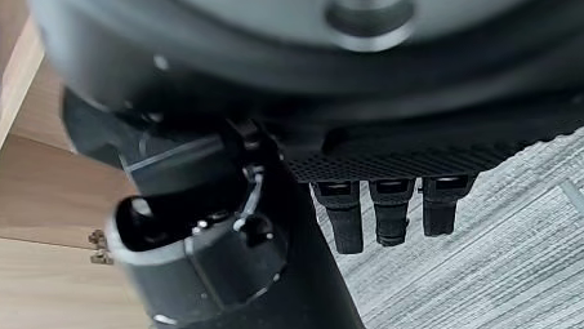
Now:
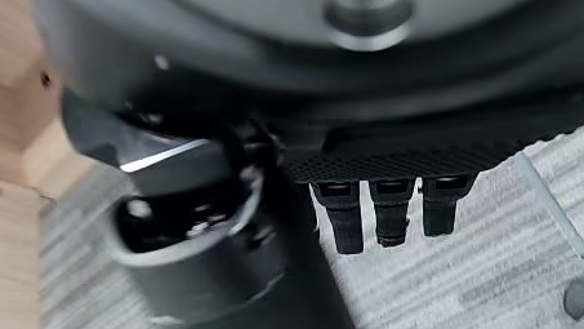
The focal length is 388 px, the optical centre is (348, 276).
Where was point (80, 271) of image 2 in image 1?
hidden
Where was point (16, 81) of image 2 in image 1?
hidden
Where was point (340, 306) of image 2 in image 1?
on the gripper
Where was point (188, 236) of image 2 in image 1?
on the gripper
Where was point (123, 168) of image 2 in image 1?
on the gripper
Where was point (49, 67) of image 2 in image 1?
hidden
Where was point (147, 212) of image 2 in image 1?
on the gripper
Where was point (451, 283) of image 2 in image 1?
out of view
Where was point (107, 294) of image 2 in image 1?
out of view
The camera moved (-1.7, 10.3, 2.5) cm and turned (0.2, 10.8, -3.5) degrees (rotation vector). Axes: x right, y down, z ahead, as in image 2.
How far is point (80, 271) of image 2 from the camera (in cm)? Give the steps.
Same point in image 1: hidden, so can't triangulate
Estimated depth ≈ 82.8 cm
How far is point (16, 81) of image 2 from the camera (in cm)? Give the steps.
Same point in image 1: hidden, so can't triangulate
Estimated depth ≈ 89.2 cm
